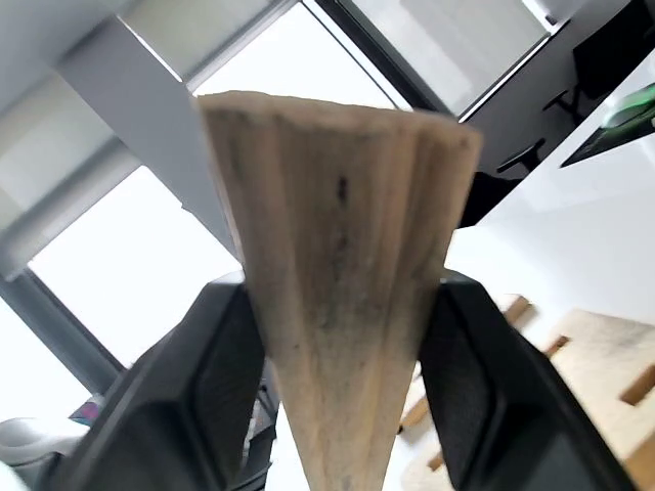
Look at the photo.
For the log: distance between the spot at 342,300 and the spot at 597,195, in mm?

614

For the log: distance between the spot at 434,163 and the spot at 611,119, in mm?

900

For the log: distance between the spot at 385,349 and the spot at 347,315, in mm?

16

